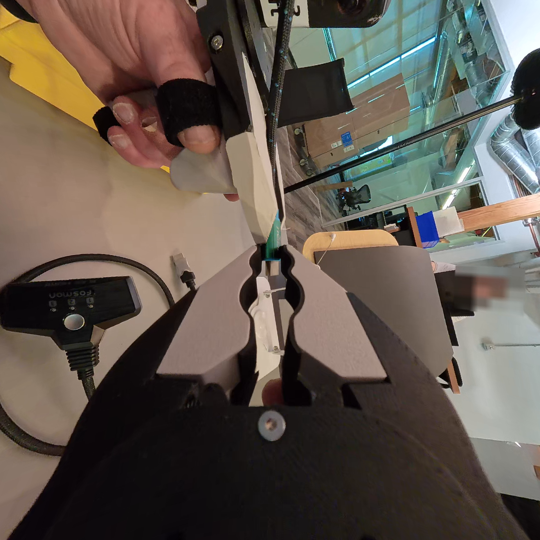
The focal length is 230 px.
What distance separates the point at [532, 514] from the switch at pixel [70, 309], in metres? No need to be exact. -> Close to 8.62 metres.
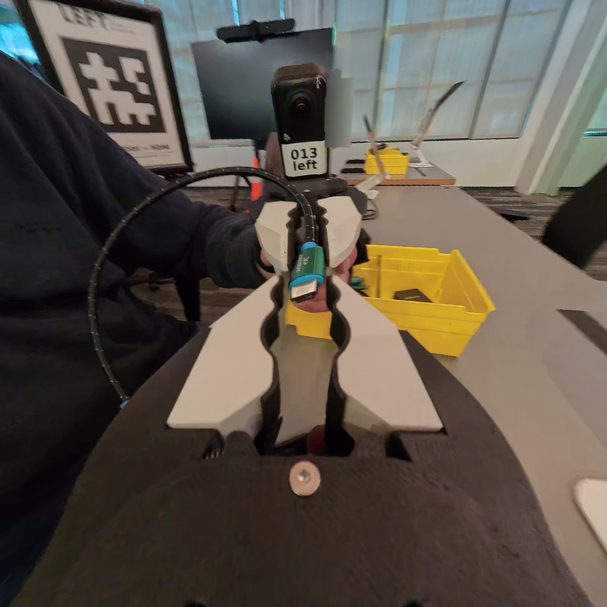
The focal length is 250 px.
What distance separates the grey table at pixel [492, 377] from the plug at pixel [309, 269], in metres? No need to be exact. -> Close to 0.39 metres.
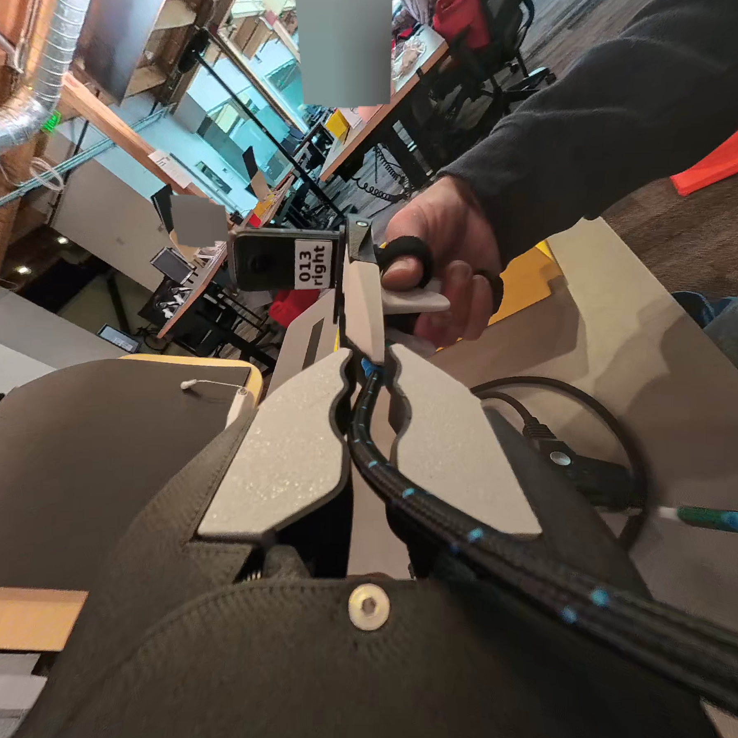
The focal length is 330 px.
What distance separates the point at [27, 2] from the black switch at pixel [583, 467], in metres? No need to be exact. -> Close to 5.38 metres.
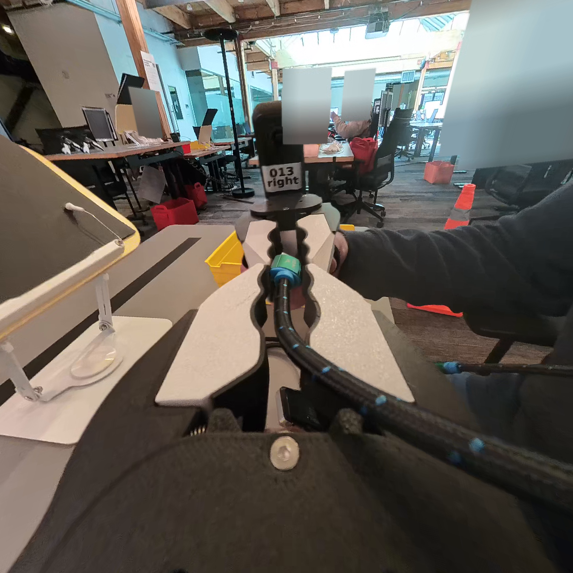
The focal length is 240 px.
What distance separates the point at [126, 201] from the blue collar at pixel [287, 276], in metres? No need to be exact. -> Close to 4.91 metres.
